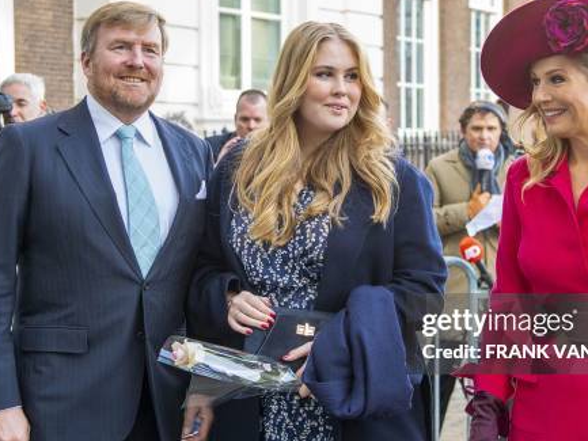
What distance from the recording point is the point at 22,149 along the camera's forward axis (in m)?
3.54

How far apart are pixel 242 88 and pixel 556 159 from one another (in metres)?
12.0

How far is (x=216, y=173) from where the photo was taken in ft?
12.5

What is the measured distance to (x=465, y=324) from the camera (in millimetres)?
4523

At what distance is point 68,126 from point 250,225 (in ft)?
2.08

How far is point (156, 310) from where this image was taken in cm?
361

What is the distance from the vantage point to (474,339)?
5.12 meters

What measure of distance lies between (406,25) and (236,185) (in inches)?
669

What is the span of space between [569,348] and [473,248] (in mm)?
3512

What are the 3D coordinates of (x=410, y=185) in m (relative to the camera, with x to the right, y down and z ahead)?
(0.35, -0.11, 3.61)

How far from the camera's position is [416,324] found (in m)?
3.56

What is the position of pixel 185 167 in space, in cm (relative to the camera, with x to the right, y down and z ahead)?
(-34, -17, 380)

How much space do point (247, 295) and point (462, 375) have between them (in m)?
0.69

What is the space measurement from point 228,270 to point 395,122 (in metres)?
15.9

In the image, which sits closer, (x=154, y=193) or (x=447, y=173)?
(x=154, y=193)

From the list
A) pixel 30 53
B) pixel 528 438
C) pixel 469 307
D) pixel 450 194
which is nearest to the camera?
pixel 528 438

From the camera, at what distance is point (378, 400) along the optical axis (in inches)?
131

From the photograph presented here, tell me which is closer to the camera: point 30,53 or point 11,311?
point 11,311

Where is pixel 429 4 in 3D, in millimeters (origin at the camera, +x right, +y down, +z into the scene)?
(2367, -3763, 20881)

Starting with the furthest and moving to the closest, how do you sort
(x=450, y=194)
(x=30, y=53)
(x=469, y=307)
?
(x=30, y=53)
(x=450, y=194)
(x=469, y=307)

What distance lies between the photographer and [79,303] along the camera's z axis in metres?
3.54

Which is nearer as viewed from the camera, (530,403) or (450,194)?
(530,403)

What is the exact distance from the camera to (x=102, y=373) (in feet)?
11.7
